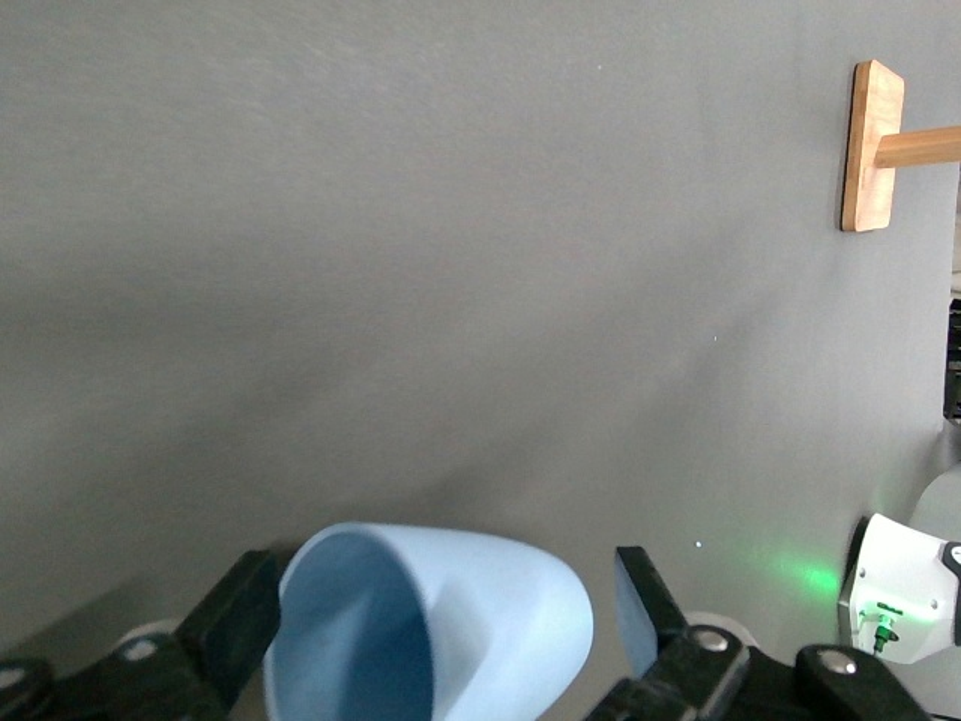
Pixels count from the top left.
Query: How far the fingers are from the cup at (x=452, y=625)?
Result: The cup at (x=452, y=625) is 1.0 cm away.
